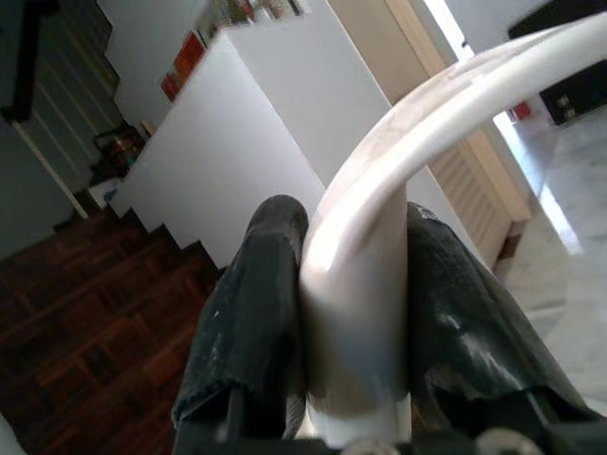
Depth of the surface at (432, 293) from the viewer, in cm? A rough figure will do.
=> ~6 centimeters
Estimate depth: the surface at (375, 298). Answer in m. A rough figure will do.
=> ~0.06 meters
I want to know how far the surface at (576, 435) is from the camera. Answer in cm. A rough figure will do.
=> ~5 centimeters
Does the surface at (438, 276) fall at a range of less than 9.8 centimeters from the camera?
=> yes
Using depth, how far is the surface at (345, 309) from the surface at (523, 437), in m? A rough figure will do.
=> ~0.03 meters
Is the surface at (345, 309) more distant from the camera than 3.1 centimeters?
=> yes
